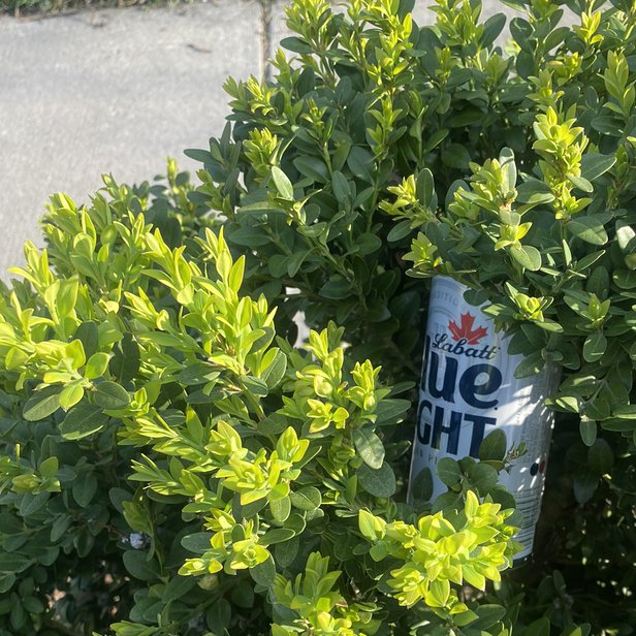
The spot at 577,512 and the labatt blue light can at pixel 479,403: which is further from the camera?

the spot at 577,512

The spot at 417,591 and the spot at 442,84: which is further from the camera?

the spot at 442,84

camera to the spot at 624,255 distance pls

~69.9 cm

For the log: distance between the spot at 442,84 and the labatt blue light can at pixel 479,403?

~17.6 cm

